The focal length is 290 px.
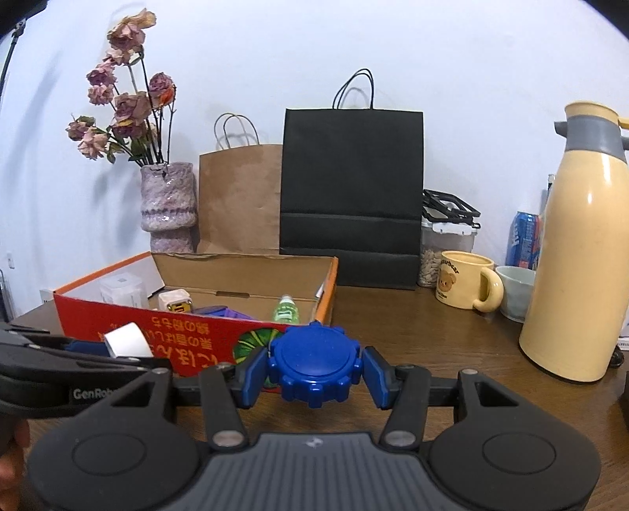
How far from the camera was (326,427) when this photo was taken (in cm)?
20.6

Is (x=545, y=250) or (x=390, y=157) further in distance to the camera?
(x=390, y=157)

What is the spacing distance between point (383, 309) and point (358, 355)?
29.2 cm

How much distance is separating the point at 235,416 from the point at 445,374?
0.852ft

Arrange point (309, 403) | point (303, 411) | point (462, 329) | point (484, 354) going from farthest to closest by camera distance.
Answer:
point (462, 329) → point (484, 354) → point (303, 411) → point (309, 403)

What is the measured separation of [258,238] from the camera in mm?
581

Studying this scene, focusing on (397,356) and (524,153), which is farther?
(524,153)

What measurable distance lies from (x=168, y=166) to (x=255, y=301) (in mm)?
362

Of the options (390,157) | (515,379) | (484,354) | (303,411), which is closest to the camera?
(303,411)

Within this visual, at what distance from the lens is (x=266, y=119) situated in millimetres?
579

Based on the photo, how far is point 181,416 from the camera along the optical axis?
0.644ft

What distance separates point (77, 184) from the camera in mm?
703

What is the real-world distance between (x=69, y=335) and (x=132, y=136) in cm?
41.7

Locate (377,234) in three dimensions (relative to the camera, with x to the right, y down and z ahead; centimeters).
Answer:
(10.9, -8.8, 50.7)

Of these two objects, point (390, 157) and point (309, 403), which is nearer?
point (309, 403)

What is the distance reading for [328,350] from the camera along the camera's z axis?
0.146 m

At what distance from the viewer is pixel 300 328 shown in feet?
0.516

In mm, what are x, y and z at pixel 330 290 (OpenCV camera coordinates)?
(14, 6, 289)

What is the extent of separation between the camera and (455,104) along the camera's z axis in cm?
50.4

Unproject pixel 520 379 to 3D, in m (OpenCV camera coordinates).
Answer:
(0.218, 0.102, 0.245)

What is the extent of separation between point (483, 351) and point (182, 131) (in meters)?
0.776

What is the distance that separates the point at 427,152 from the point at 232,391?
62.0 cm

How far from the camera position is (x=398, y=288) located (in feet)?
1.717
